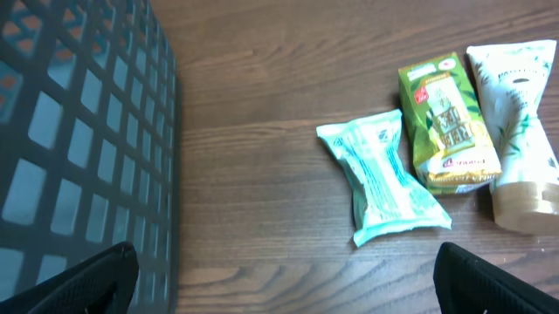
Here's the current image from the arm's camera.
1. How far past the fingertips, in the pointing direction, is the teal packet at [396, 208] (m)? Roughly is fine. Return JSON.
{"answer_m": 0.13}
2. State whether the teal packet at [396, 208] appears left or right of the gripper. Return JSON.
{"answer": "right"}
